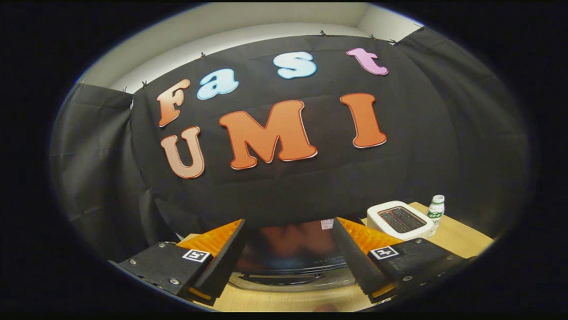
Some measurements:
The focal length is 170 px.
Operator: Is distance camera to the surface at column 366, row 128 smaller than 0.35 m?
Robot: no
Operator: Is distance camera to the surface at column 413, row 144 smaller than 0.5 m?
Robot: no
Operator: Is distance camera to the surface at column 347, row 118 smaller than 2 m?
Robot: yes
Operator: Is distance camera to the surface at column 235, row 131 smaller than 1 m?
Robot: yes
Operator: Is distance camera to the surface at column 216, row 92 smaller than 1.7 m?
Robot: yes
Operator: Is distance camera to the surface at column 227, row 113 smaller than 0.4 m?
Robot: no
